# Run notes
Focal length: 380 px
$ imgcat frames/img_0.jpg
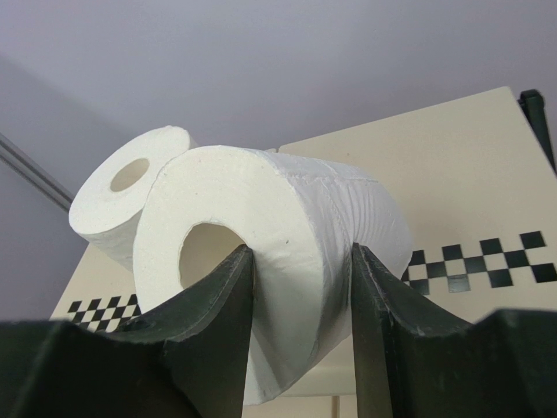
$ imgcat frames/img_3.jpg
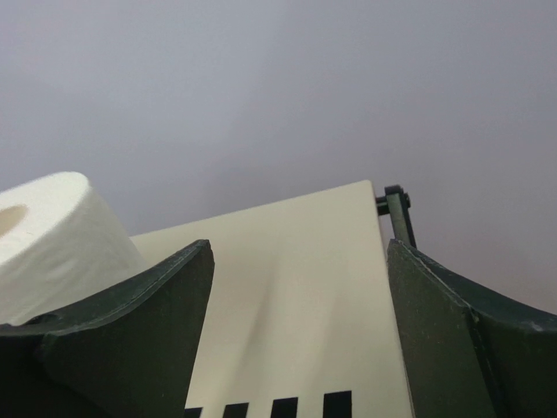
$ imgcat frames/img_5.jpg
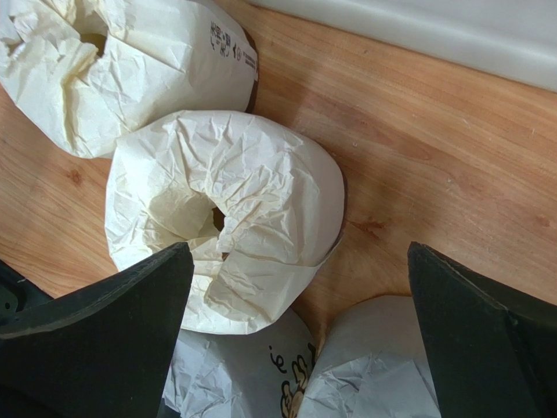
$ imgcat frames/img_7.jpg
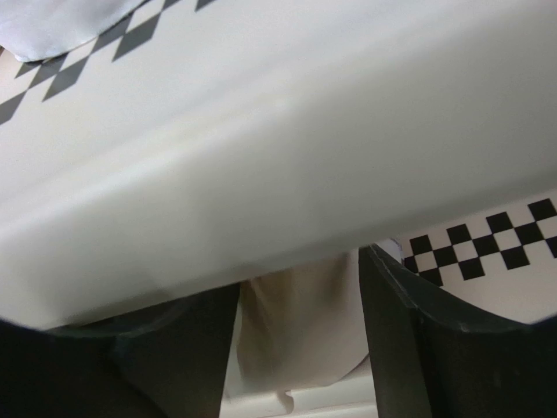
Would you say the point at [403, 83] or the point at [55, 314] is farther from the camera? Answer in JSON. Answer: {"result": "point at [55, 314]"}
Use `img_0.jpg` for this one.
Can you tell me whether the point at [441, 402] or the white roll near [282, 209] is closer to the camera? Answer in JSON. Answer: {"result": "point at [441, 402]"}
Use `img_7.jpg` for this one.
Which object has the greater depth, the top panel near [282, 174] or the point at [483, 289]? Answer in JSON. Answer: {"result": "point at [483, 289]"}
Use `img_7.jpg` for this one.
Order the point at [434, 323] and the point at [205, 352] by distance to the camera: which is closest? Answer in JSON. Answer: {"result": "point at [434, 323]"}
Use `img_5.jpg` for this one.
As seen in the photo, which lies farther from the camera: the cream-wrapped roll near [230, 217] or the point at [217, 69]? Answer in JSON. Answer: {"result": "point at [217, 69]"}
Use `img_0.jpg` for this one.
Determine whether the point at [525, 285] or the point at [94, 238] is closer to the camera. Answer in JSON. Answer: {"result": "point at [525, 285]"}
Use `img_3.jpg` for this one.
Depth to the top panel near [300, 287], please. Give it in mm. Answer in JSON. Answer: {"result_mm": 218}
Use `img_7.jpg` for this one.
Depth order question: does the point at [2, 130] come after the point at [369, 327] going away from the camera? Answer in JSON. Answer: {"result": false}
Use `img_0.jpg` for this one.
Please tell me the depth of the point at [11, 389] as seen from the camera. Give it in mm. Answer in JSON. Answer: {"result_mm": 32}
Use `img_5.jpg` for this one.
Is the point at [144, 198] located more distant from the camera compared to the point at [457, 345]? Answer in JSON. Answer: {"result": true}
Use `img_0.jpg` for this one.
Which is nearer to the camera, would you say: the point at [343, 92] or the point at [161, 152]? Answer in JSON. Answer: {"result": "point at [161, 152]"}
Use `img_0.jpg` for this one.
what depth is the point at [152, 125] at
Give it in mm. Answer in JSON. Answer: {"result_mm": 656}
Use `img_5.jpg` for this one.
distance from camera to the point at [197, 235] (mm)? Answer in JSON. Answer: {"result_mm": 200}
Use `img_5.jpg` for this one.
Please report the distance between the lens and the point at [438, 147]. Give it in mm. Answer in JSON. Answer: {"result_mm": 247}
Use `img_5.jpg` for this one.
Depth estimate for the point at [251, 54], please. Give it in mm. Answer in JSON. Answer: {"result_mm": 258}
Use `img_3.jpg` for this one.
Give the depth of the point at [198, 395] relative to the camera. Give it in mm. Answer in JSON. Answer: {"result_mm": 186}
